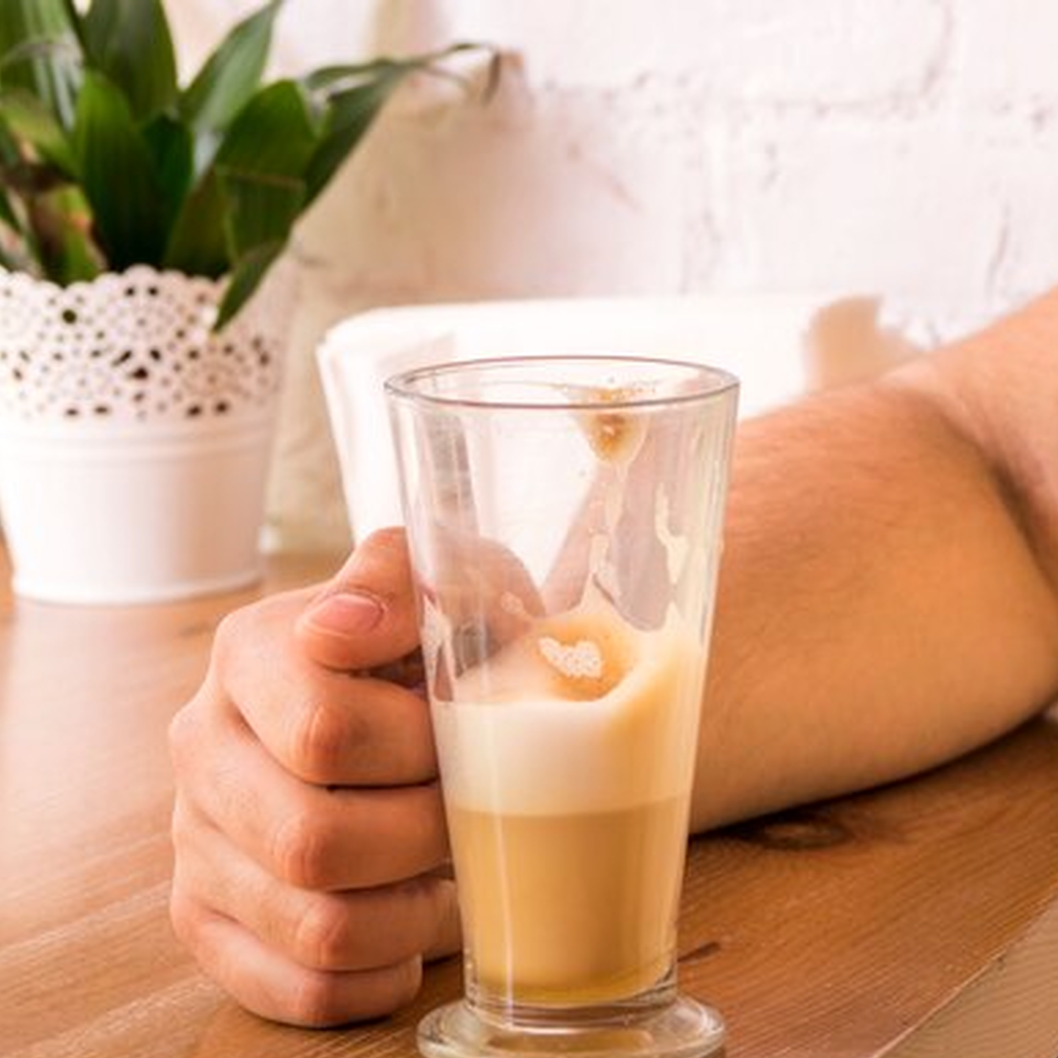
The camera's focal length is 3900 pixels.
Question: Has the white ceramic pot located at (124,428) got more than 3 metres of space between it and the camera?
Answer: No

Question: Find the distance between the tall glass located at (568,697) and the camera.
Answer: Approximately 0.82 metres

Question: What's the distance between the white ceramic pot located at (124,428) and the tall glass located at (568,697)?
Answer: Approximately 0.64 metres

